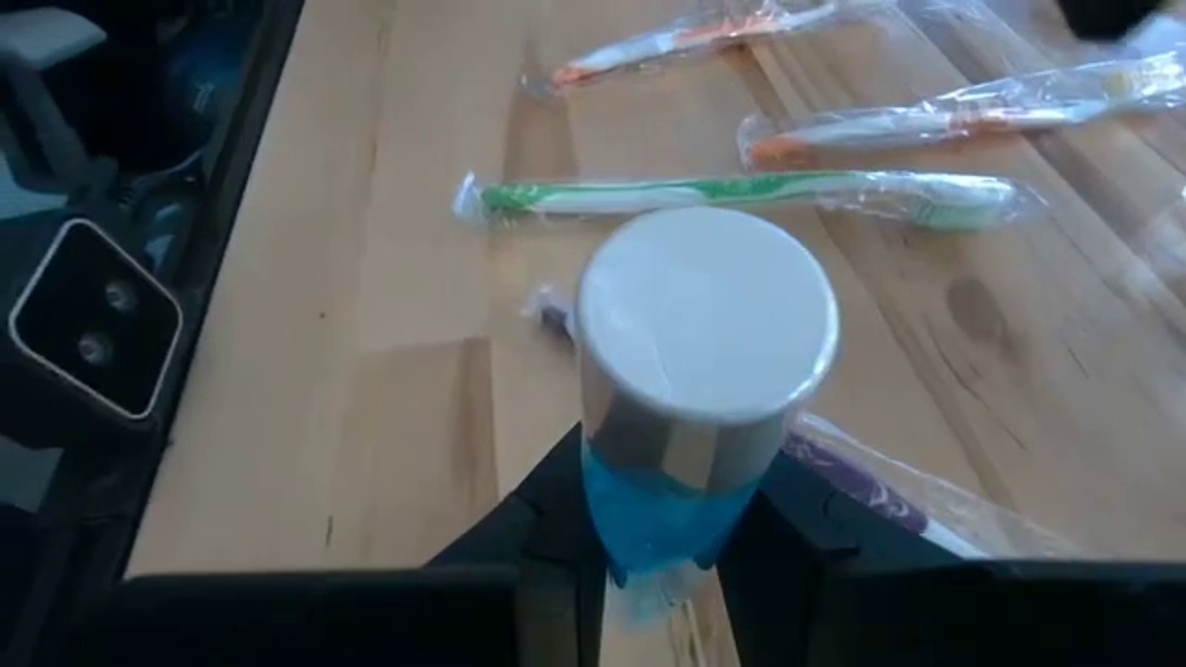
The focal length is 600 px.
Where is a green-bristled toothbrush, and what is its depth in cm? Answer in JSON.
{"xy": [957, 202], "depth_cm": 20.3}
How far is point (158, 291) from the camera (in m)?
0.176
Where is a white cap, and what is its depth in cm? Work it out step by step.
Pixel: (706, 299)
Edge pixels: (578, 295), (836, 333)
Span in the image = √((836 - 578)² + (333 - 295)²) = 261 px
Real span ≈ 2.2 cm
Depth = focal length × real span / span in the image = 600 × 2.2 / 261 = 5.1 cm
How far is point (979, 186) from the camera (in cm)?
20.3
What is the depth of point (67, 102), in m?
0.809
